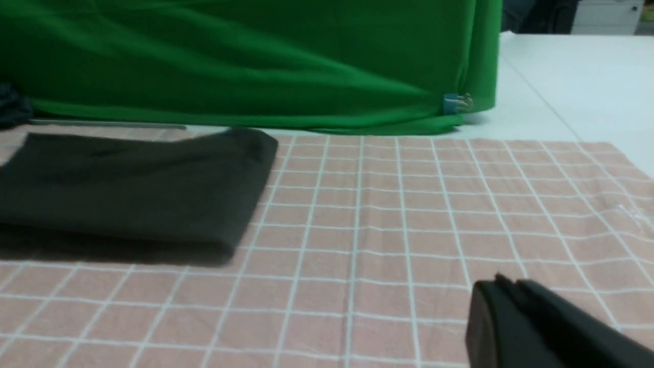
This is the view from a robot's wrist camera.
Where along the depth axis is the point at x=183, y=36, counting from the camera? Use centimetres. 65.1
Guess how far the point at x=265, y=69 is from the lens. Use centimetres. 66.5
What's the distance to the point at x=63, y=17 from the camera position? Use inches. 25.8
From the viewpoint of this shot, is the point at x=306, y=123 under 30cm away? No
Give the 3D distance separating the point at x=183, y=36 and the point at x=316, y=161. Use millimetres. 263
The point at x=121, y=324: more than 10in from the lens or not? Yes
